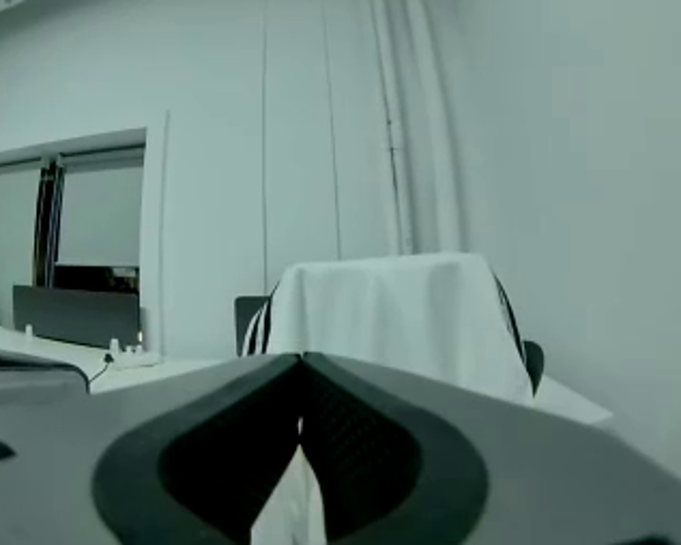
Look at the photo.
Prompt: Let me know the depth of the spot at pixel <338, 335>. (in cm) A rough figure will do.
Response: The camera is separated from the spot at pixel <338, 335> by 41 centimetres.

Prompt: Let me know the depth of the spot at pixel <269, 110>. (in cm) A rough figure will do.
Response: The camera is separated from the spot at pixel <269, 110> by 127 centimetres.

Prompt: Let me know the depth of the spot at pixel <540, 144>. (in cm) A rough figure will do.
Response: The camera is separated from the spot at pixel <540, 144> by 97 centimetres.

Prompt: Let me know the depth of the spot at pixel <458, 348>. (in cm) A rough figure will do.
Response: The camera is separated from the spot at pixel <458, 348> by 41 centimetres.

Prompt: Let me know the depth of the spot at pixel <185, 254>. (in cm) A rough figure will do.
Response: The camera is separated from the spot at pixel <185, 254> by 129 centimetres.

